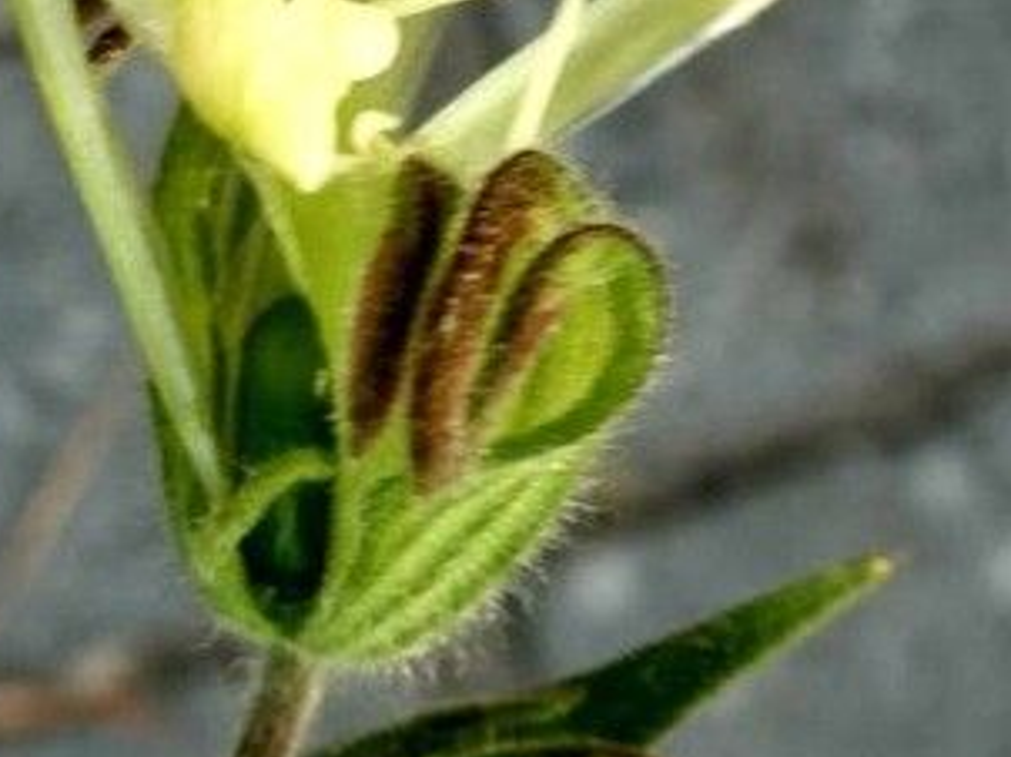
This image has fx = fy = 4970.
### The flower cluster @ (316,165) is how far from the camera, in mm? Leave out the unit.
149

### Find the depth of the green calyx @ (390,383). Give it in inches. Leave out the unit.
6.0

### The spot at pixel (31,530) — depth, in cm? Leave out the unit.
27.3

